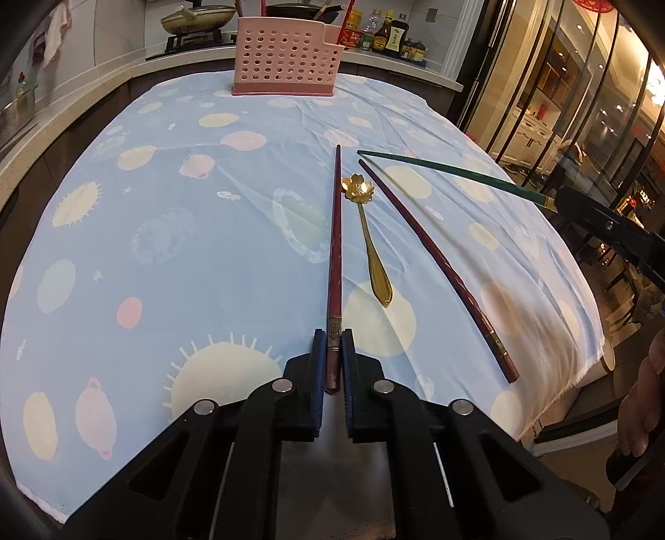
Would you say the gold flower-bowl spoon at pixel (368, 232) sits under 45 cm away from the camera?
yep

Please tell me the depth of the pink perforated utensil holder at pixel (287, 57) as seen from the camera.
30.6 cm

Between the surface at (307, 378) and the light blue planet-print cloth at pixel (166, 207), which is nearer the lens?
the surface at (307, 378)

Which sits further from the lens, the dark red chopstick at pixel (334, 258) or the surface at (203, 269)?
the dark red chopstick at pixel (334, 258)

